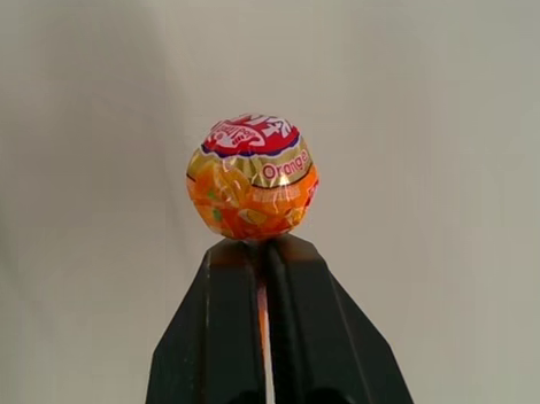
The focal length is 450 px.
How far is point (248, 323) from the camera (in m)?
0.07
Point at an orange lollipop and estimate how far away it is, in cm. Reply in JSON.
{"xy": [252, 176], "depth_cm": 8.7}
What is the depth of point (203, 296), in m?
0.07
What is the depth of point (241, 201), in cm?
8.7
